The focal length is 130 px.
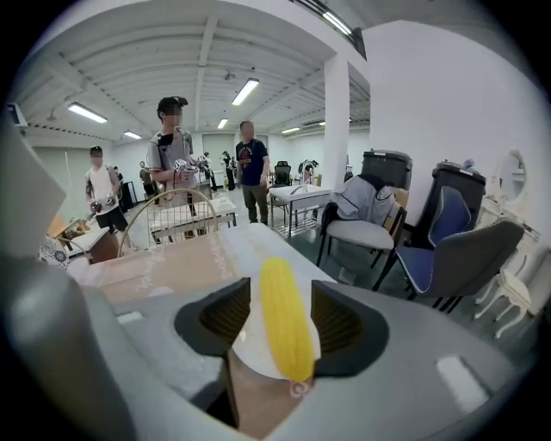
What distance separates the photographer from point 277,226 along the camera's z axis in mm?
2123

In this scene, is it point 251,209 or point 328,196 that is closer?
point 328,196

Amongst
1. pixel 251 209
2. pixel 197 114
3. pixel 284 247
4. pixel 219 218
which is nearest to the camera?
pixel 284 247

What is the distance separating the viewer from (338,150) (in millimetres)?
1405

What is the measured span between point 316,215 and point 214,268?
2.059m

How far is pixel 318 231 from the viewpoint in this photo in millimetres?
1725

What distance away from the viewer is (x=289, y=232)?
150.6 cm

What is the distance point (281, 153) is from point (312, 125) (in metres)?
1.904

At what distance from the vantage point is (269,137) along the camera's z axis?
5408 millimetres

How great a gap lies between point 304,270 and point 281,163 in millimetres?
4205

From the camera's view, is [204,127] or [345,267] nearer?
[345,267]

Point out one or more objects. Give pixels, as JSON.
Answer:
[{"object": "corn cob", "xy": [283, 320]}, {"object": "plate", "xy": [249, 351]}]

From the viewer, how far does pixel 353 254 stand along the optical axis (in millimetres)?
1227

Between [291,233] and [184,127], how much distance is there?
595.4 centimetres

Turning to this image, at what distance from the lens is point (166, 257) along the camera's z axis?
24.8 centimetres

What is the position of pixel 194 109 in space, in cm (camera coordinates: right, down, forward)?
(-248.6, -314.9, 274.7)

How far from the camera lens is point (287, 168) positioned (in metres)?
3.981

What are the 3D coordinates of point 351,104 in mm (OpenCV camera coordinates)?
(2017, -3162, 2680)
